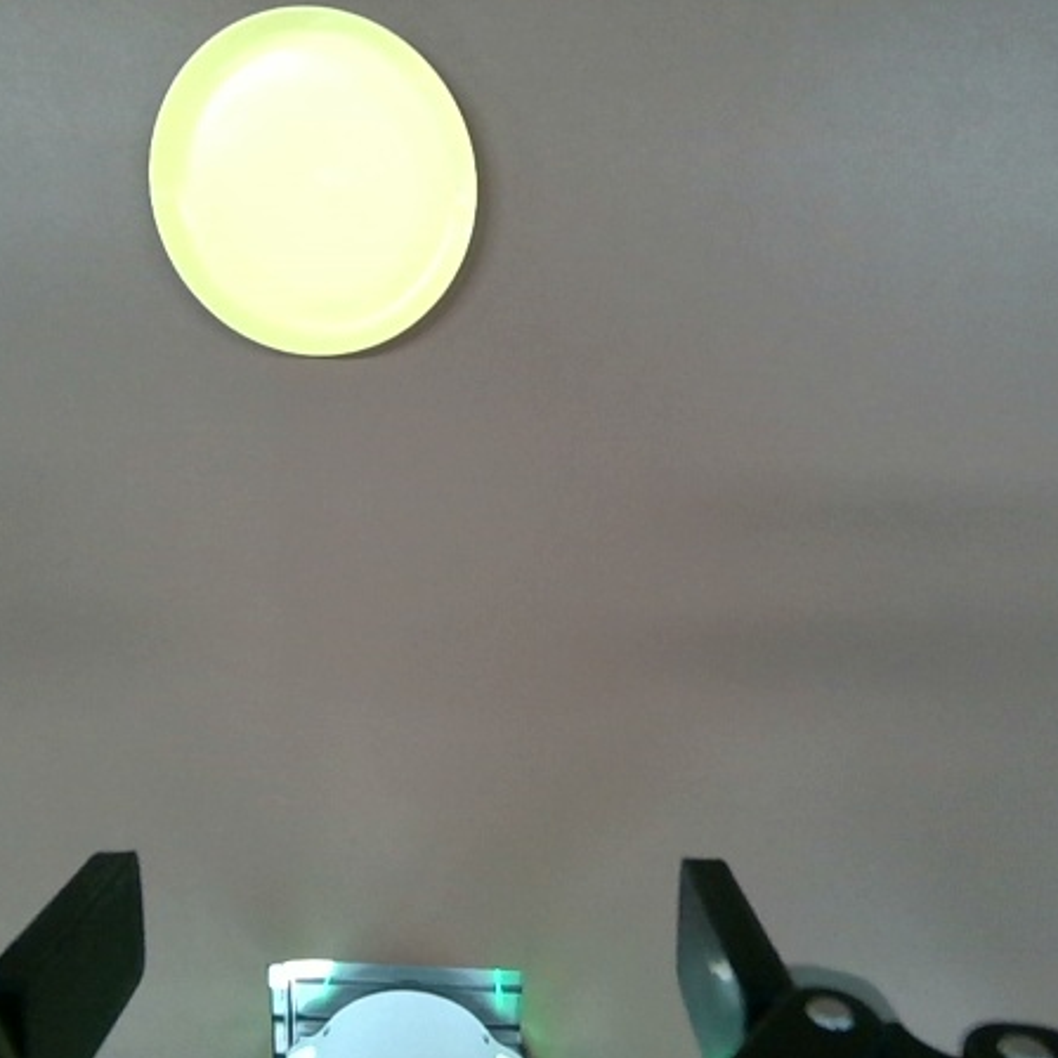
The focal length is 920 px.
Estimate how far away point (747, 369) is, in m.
0.56
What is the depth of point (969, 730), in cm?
63.1
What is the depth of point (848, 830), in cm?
65.7
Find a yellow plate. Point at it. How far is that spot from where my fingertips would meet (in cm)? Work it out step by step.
Where the fingertips would meet: at (420, 882), depth ~ 16.4 cm
Yellow plate: at (310, 149), depth ~ 52.1 cm
Ahead = object depth - fingertip depth = 52.1 - 16.4 = 35.7 cm
Right of the fingertips ~ -8.7 cm
Down from the fingertips ~ -28.9 cm
Straight-line distance = sqrt(ahead**2 + right**2 + down**2) = sqrt(35.7**2 + (-8.7)**2 + (-28.9)**2) = 46.7 cm
